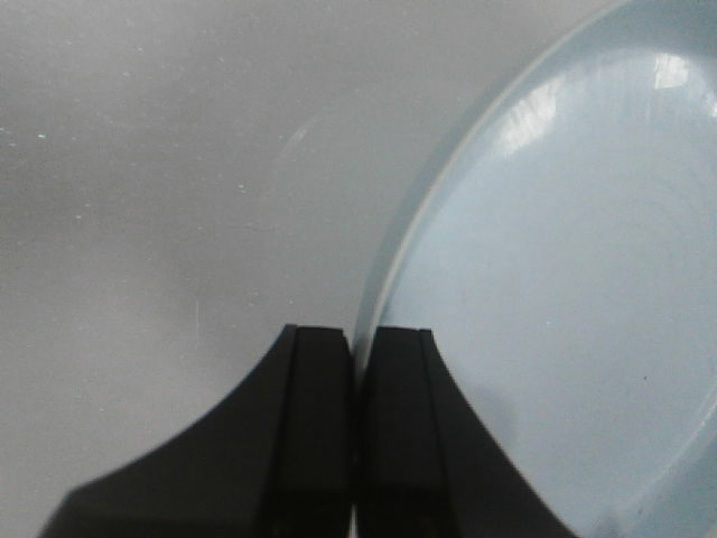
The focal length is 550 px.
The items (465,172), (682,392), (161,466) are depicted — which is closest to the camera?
(161,466)

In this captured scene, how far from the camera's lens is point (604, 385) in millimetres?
154

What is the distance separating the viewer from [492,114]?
0.403ft

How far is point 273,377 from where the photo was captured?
0.092 m

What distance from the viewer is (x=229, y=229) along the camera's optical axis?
192mm

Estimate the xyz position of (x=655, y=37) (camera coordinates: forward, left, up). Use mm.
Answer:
(128, -69, 48)

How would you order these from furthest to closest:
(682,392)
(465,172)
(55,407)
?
(55,407) → (682,392) → (465,172)

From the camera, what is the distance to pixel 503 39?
0.210 meters

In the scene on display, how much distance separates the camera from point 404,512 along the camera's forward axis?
0.239 ft

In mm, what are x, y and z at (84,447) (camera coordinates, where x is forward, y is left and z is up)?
(190, 94, -70)

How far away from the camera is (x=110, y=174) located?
0.587 ft

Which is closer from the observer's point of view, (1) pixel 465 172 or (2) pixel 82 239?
(1) pixel 465 172

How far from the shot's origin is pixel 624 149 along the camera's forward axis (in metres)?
0.135

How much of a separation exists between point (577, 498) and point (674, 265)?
0.238 feet

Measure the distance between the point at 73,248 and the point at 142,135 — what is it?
43mm

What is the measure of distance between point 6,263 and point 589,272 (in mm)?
173

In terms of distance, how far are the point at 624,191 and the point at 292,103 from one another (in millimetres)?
110

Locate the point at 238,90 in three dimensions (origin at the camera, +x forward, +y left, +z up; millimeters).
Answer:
(186, 41, 52)

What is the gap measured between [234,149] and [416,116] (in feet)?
0.220

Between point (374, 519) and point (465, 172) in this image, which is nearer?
point (374, 519)

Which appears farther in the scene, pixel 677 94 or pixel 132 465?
pixel 677 94

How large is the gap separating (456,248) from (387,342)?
0.033m

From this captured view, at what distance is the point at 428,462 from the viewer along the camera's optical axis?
76 mm
